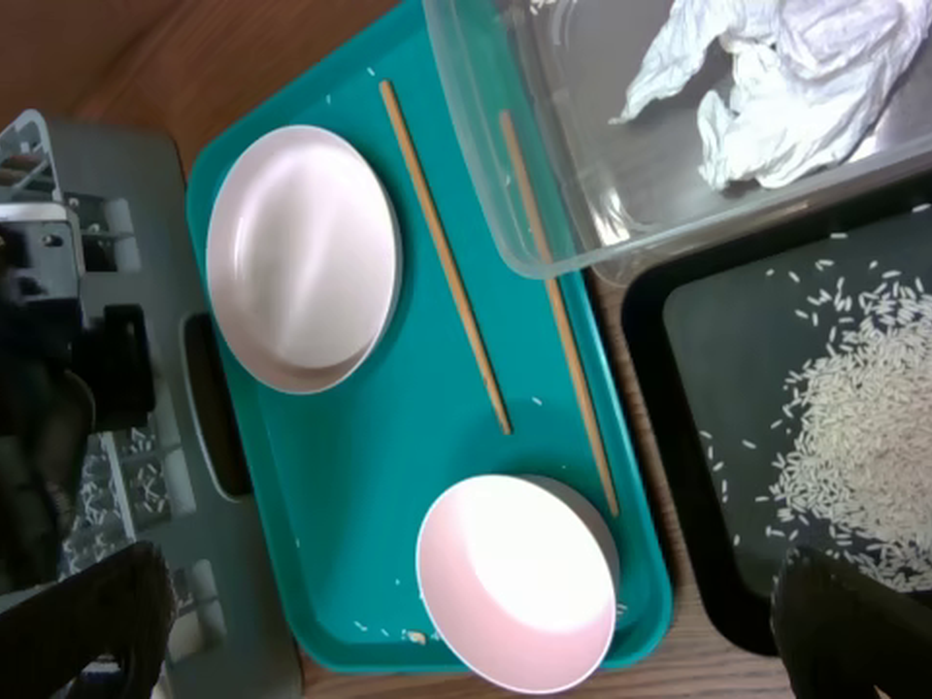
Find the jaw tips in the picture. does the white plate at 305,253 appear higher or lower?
Higher
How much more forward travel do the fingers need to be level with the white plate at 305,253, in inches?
14.6 inches
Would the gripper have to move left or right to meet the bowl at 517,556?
Right
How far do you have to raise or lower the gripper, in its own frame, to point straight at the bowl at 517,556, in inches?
Down 7.9 inches
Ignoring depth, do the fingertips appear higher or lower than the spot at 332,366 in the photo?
Lower
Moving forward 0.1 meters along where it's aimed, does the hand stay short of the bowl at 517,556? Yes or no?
Yes
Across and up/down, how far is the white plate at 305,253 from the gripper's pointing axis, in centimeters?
Left 12.2 centimeters, down 5.7 centimeters
